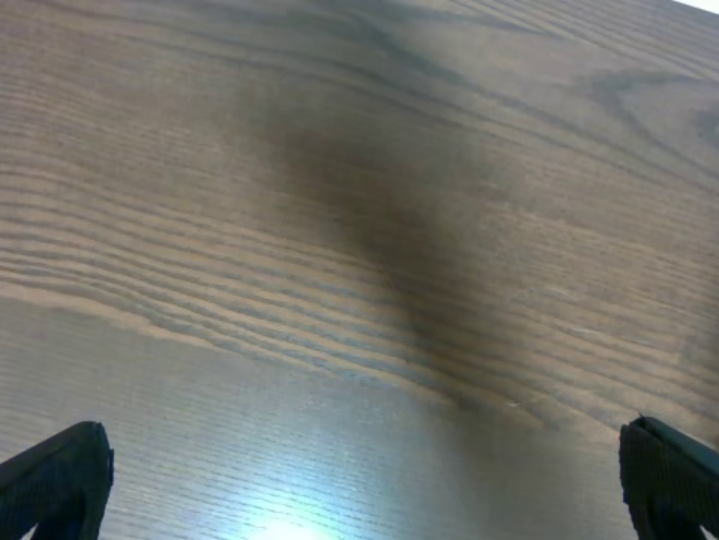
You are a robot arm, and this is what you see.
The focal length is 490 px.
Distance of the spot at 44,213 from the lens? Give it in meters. 0.321
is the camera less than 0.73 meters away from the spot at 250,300 Yes.
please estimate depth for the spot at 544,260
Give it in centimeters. 33.6
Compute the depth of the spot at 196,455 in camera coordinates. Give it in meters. 0.301
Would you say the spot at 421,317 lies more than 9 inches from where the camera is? Yes.
